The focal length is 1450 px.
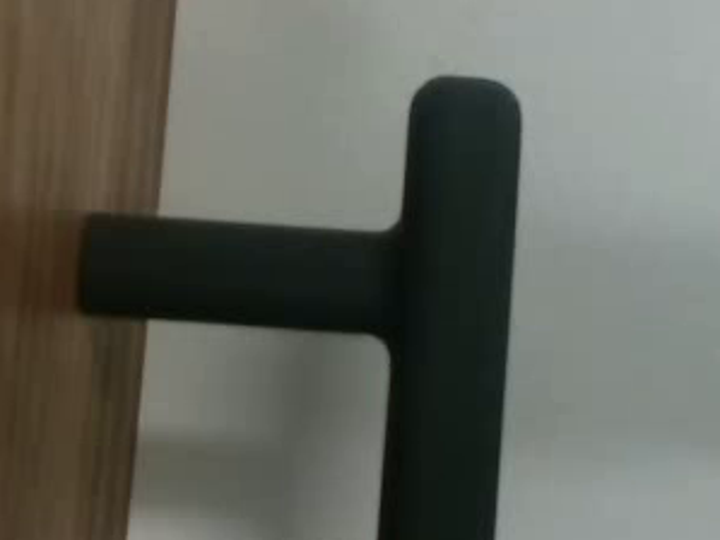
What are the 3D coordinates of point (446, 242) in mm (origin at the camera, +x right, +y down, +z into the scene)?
(9, -3, 157)

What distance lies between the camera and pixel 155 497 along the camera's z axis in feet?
0.840

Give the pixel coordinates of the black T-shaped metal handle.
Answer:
(451,374)

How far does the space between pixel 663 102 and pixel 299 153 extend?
0.219 ft

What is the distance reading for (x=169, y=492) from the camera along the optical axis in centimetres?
25.6

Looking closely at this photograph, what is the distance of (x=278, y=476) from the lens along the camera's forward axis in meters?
0.256

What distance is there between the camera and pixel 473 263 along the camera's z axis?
0.514ft

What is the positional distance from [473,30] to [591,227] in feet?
0.138

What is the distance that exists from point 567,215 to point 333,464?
61 mm

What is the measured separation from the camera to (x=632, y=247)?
260mm

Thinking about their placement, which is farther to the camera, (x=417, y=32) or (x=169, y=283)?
(x=417, y=32)

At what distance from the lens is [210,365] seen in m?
0.259

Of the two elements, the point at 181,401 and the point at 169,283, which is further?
the point at 181,401

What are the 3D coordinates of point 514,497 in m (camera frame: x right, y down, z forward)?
(0.027, 0.040, 0.255)

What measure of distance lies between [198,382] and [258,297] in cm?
9.9

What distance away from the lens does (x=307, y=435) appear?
25.7 cm

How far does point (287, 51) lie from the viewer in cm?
26.7
